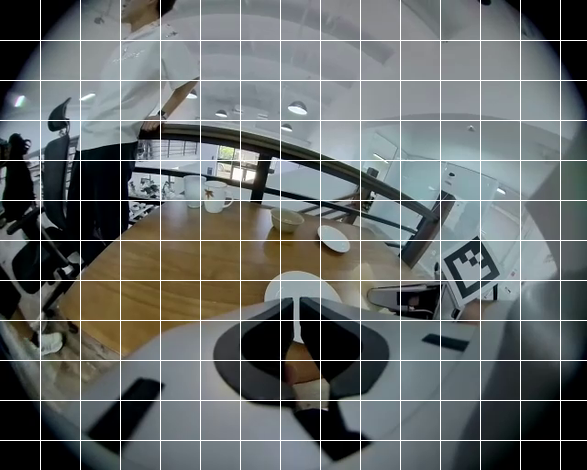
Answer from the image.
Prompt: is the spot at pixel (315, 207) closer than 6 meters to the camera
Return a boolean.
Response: true

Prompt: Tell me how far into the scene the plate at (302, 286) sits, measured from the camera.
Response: approx. 0.28 meters

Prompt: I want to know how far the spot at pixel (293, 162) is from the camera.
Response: approx. 0.59 meters

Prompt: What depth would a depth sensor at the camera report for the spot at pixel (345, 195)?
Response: approx. 2.30 meters

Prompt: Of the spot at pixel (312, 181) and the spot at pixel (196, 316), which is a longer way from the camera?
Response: the spot at pixel (312, 181)

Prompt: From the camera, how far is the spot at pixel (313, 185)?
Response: approx. 2.10 meters

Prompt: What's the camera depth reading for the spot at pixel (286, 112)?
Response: approx. 3.50 meters

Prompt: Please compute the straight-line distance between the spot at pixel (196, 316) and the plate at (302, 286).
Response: approx. 0.20 meters

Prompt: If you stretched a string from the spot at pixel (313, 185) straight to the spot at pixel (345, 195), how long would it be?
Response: approx. 0.63 meters

